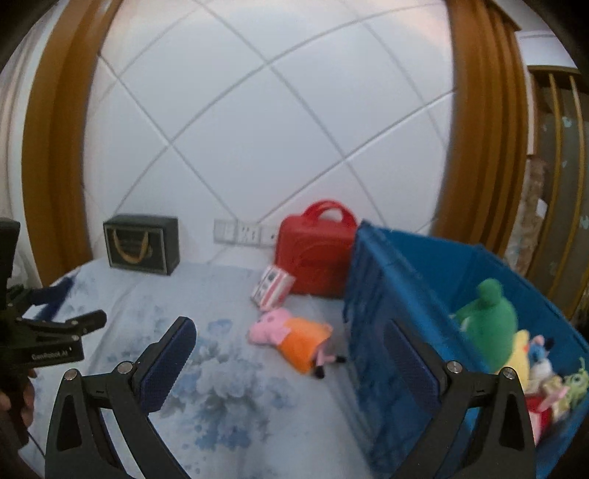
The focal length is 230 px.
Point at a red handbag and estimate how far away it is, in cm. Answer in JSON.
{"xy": [313, 248], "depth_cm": 64.4}
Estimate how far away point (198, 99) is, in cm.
58.3
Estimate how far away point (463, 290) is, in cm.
53.0
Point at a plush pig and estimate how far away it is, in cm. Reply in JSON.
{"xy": [301, 340], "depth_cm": 45.5}
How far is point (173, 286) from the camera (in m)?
0.658
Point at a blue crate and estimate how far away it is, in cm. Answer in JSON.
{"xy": [412, 280], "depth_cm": 27.0}
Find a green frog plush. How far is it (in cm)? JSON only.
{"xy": [477, 321], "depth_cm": 21.3}
